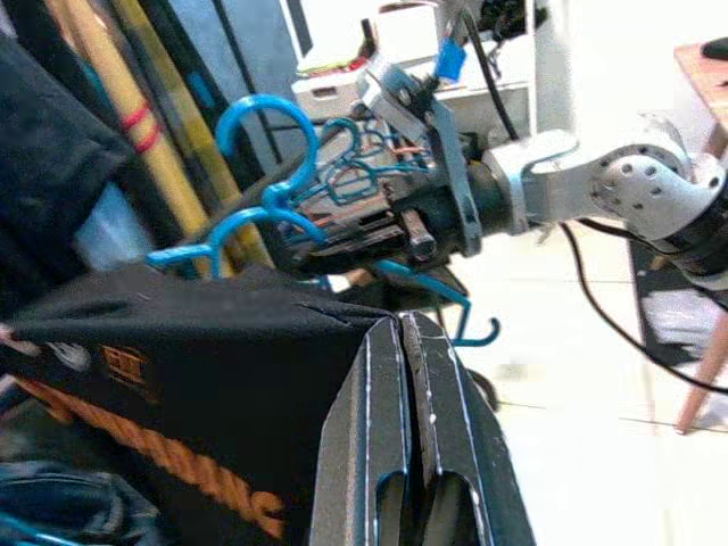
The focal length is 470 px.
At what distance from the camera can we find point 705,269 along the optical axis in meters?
0.304

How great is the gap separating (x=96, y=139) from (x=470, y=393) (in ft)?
1.492

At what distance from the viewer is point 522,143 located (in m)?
0.296

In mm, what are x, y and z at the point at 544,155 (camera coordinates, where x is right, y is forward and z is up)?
(110, 282, 72)

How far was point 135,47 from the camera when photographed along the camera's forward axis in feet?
1.842

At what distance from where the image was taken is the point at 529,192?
0.930 ft

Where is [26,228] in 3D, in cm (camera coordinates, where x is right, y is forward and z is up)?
(-30.4, 41.1, 3.9)

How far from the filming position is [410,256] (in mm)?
279

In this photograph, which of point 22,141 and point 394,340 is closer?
point 394,340

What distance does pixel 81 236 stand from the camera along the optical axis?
43.7 centimetres

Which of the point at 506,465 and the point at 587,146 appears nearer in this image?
the point at 506,465

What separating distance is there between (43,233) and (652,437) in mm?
1251

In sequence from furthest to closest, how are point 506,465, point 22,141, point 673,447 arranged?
point 673,447 → point 22,141 → point 506,465

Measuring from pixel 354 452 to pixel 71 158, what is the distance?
1.459ft

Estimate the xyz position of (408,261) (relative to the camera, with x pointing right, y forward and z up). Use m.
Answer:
(0.026, 0.284, 0.006)

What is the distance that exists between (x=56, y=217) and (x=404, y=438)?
1.478ft

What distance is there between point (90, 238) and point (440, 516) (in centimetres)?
47.9

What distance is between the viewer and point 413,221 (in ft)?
0.895

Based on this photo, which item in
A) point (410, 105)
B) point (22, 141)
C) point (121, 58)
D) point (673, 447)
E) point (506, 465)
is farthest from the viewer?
point (673, 447)

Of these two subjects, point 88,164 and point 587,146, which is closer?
point 587,146

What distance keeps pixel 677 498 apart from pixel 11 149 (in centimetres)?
126.0

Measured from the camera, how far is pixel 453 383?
0.252 feet

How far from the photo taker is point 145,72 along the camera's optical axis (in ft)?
1.881
